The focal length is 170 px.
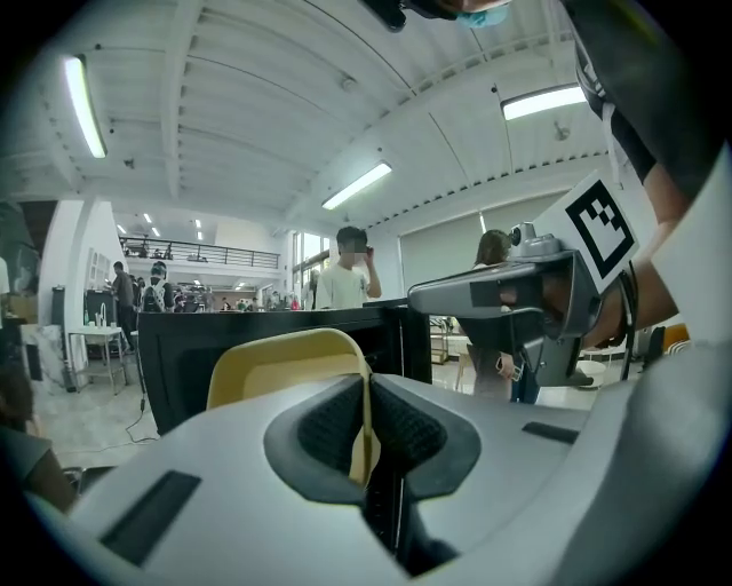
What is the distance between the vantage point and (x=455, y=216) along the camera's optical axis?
9.958 ft

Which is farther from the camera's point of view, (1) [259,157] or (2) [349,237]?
(1) [259,157]

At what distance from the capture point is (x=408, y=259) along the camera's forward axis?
383.4 centimetres

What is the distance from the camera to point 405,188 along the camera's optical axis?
2773 millimetres

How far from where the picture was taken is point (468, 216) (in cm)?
295.8

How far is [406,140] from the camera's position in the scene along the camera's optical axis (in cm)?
172.9

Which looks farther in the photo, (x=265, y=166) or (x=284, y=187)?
(x=284, y=187)

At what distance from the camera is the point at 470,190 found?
2668 mm

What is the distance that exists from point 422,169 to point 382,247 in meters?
2.051

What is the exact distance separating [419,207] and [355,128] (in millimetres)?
2249

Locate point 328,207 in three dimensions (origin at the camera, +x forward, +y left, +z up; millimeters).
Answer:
(2588, 581, 1304)

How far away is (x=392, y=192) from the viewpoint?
2.907 meters

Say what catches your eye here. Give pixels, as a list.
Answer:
- container (286, 359)

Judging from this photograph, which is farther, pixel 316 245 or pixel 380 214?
pixel 316 245

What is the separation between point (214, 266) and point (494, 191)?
22.528 feet

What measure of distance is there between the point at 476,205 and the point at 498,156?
3.367ft

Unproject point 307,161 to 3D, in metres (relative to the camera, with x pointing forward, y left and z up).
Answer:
(2.008, 0.801, 1.758)

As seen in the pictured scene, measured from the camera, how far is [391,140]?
1736 millimetres
